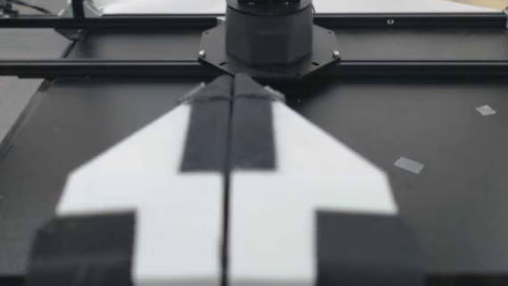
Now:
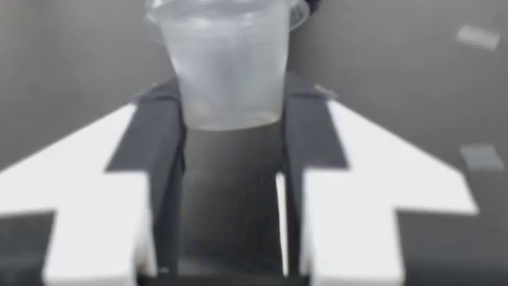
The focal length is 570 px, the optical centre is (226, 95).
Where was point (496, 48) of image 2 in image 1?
[419, 174]
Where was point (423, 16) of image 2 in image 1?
[376, 146]
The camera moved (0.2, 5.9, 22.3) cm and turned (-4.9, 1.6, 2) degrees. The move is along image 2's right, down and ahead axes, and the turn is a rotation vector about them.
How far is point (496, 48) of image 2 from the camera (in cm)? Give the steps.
Match in image 1: (419, 174)
Lens distortion: small
With the camera's turn undone = (419, 174) rotated by (4.9, -1.6, -2) degrees = (402, 118)
Shift in x = 402 - 496 = -94 px
Pixels from centre = 402 - 226 = 176 px
Depth = (focal length * move right - pixels from centre * move ahead) / shift = (570 * 0.2 - 176 * 22.3) / (-94) = (114 - 3924.8) / (-94) = -3810.8 / (-94) = 40.5 cm
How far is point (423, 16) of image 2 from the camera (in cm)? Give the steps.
Match in image 1: (376, 146)
Lens distortion: small
With the camera's turn undone = (376, 146) rotated by (4.9, -1.6, -2) degrees = (359, 92)
Shift in y = 92 - 16 = 76 px
Pixels from centre = 92 - 95 = -3 px
Depth = (focal length * move down - pixels from centre * move ahead) / shift = (570 * 5.9 - (-3) * 22.3) / 76 = (3363 - (-66.9)) / 76 = 3429.9 / 76 = 45.1 cm
